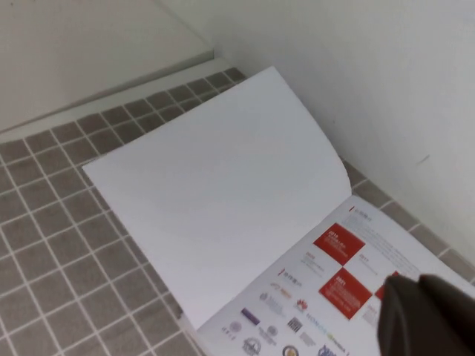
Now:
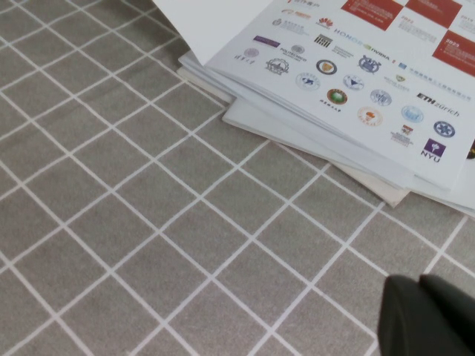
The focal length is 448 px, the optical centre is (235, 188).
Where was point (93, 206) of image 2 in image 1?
out of view
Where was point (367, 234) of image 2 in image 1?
out of view
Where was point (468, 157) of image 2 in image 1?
out of view
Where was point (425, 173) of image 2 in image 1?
out of view
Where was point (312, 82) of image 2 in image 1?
out of view
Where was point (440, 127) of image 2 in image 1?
out of view
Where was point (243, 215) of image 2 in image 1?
out of view
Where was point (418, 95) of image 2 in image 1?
out of view
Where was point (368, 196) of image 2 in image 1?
out of view
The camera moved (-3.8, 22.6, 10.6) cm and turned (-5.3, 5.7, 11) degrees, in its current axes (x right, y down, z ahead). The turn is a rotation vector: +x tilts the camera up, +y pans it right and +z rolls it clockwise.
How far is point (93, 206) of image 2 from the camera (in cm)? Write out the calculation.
Same point in image 1: out of view, so can't triangulate
Depth ≈ 25.4 cm
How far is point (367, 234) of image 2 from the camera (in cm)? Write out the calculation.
Same point in image 1: out of view, so can't triangulate
Depth ≈ 25.1 cm
